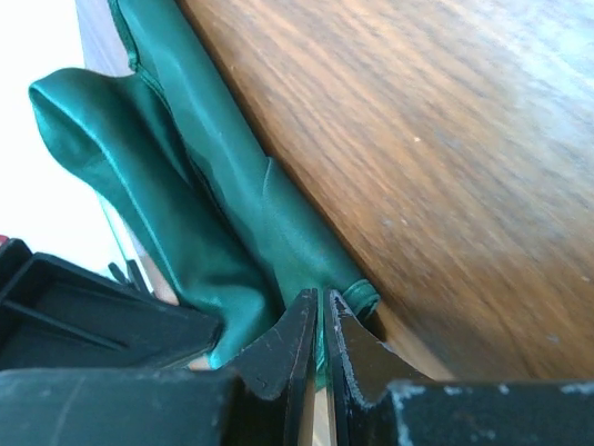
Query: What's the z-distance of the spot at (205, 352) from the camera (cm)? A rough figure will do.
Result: 18 centimeters
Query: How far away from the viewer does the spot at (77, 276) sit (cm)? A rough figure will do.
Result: 18 centimeters
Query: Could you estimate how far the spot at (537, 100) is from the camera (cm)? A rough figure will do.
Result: 9 centimeters
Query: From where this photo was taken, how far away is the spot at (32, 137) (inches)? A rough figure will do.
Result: 24 inches
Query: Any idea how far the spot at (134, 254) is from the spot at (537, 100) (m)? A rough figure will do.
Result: 0.57 meters
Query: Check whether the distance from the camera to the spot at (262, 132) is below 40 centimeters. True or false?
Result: True
